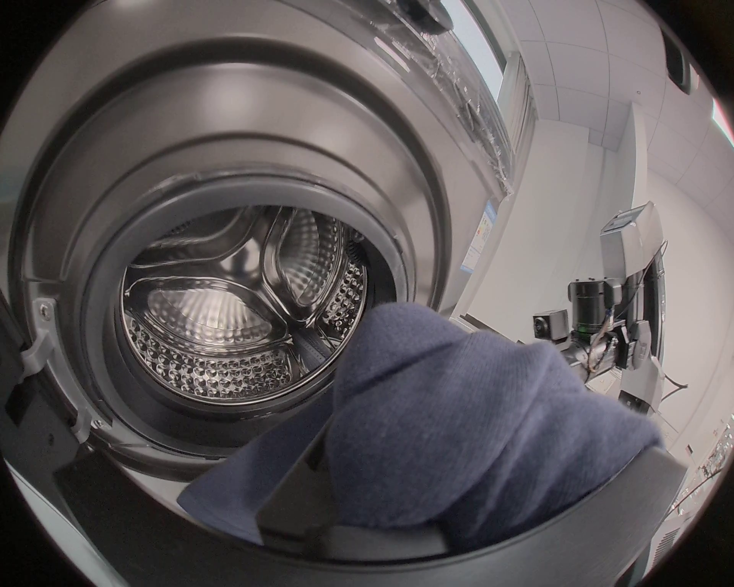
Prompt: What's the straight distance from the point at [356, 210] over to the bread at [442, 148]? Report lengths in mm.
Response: The camera can't see the bread from here.

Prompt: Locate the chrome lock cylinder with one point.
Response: This photo doesn't show any chrome lock cylinder.

Prompt: Is the separation between the steel drum at [228, 307] and the camera under 920 mm? True or false?
Response: True.

Prompt: Tell me which of the point at [355, 202] and the point at [241, 287] sits nearer to the lens.
Response: Closer: the point at [355, 202]

